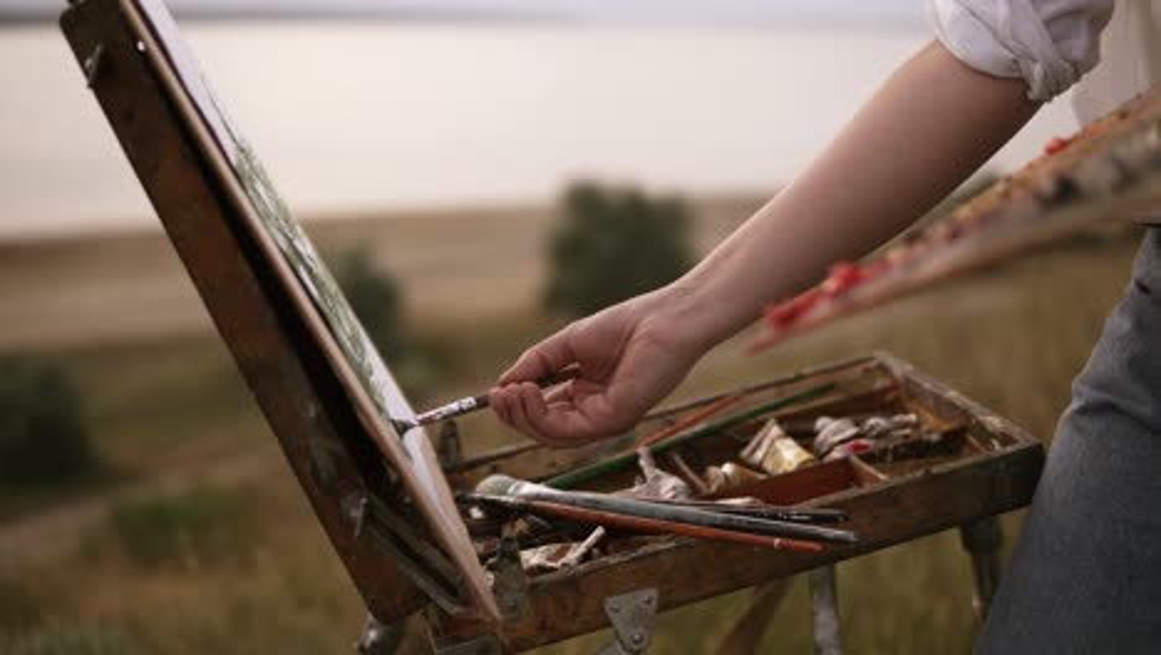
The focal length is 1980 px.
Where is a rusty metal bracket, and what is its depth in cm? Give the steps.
Position in the image: (405, 549)
Opposite edges: (346, 497), (465, 609)
Span in pixels = √((465 - 346)² + (609 - 497)²) = 163 px
Actual span ≈ 9.1 cm
Distance = focal length · actual span / span in pixels = 1980 · 9.1 / 163 = 110.5 cm
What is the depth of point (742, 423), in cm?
138.7
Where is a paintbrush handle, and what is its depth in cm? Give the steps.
Position in the image: (671, 527)
Opposite edges: (527, 504), (822, 549)
Span in pixels = √((822 - 527)² + (549 - 504)²) = 298 px
Actual span ≈ 17.7 cm
Distance = focal length · actual span / span in pixels = 1980 · 17.7 / 298 = 117.6 cm
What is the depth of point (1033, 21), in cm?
111.3
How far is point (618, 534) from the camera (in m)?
1.191
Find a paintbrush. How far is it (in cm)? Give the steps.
Position in the image: (661, 509)
Opposite edges: (477, 485), (854, 539)
Span in pixels = √((854 - 477)² + (539 - 485)²) = 381 px
Actual span ≈ 24.0 cm
Distance = focal length · actual span / span in pixels = 1980 · 24.0 / 381 = 124.7 cm
